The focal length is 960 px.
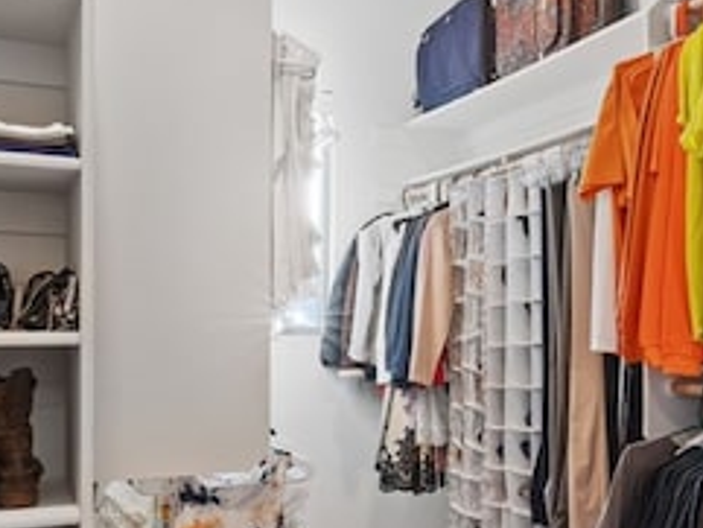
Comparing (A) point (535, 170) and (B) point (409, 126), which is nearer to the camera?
(A) point (535, 170)

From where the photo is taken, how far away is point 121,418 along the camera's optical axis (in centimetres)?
220

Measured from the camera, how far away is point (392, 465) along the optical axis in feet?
11.6

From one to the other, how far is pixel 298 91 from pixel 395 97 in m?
0.78

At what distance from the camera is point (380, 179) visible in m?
4.20

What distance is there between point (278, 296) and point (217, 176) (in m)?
1.28

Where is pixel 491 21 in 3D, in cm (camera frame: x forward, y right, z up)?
(363, 54, 91)

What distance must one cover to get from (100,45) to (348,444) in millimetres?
2256

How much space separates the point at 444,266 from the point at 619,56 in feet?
3.01

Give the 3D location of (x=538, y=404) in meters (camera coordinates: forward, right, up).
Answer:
(2.78, 0.56, -0.42)

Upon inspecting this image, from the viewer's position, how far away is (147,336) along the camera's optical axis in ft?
7.30

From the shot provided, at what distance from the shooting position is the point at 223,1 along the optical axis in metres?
2.32

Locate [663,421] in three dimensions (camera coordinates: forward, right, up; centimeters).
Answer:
(229, 78, -39)

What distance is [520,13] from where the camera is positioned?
3.37 metres

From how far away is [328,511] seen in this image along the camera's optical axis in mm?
3989

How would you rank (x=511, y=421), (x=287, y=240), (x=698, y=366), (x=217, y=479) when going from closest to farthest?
(x=698, y=366) → (x=217, y=479) → (x=511, y=421) → (x=287, y=240)

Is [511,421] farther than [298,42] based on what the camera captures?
No

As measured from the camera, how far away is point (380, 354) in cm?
359

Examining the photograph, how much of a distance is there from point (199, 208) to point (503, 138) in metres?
1.90

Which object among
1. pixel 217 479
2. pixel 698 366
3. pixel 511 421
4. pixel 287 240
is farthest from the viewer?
pixel 287 240

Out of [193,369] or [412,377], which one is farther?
[412,377]

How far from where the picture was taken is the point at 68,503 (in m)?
2.05

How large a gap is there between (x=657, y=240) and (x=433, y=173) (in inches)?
72.8
